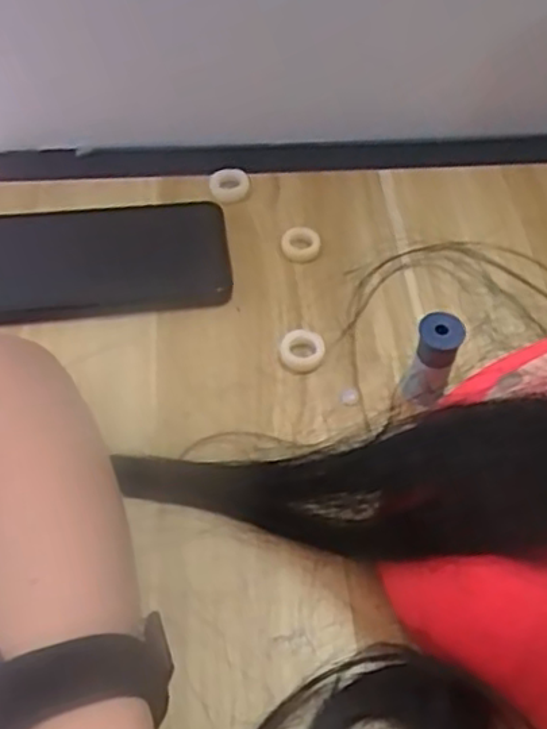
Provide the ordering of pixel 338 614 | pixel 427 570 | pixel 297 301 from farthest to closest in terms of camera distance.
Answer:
pixel 297 301
pixel 338 614
pixel 427 570

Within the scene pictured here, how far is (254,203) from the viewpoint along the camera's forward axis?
480mm

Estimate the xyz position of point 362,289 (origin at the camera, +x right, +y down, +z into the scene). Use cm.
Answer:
(5.1, -4.2, 43.5)

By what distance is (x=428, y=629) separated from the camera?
28.7cm

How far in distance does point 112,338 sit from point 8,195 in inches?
5.80

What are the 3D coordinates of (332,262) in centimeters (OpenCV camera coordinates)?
(3.5, -5.9, 44.7)

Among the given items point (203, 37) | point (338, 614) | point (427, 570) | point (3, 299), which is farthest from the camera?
point (3, 299)

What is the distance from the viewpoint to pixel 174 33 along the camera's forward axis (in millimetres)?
361

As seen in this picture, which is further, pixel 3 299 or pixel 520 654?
pixel 3 299

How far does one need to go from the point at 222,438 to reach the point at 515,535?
170mm

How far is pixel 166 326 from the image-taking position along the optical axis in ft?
1.39

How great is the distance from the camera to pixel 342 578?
0.33 meters

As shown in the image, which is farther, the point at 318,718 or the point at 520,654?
the point at 318,718

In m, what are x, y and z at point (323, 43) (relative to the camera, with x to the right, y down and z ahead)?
(0.027, -0.169, 0.406)

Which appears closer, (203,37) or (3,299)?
(203,37)

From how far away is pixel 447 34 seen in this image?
0.44 m

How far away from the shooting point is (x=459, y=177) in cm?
49.8

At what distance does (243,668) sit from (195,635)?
0.081 feet

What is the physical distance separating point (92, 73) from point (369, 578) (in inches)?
11.34

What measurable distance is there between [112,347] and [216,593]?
149 mm

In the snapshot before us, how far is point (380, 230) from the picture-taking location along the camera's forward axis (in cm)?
46.1

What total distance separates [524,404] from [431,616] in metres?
0.09

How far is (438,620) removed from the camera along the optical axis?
0.920 feet
